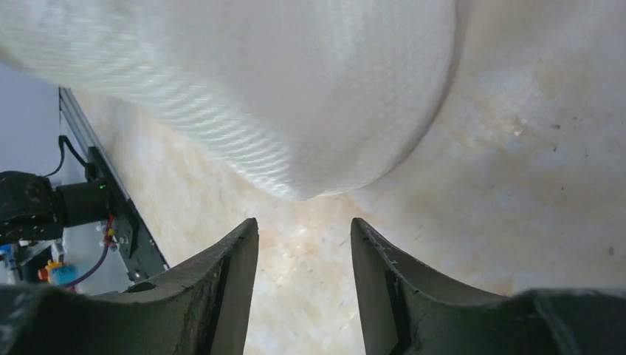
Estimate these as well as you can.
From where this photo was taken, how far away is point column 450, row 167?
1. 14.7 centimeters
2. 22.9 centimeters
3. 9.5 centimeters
1
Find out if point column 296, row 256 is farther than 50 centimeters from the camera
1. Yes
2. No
2
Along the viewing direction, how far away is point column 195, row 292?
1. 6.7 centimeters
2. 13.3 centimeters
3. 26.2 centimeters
1
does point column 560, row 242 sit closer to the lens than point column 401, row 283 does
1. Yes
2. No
2
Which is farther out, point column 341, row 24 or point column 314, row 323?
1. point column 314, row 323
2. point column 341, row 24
1
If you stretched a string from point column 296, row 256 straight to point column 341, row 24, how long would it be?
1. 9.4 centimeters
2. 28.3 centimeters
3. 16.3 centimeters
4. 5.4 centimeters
3
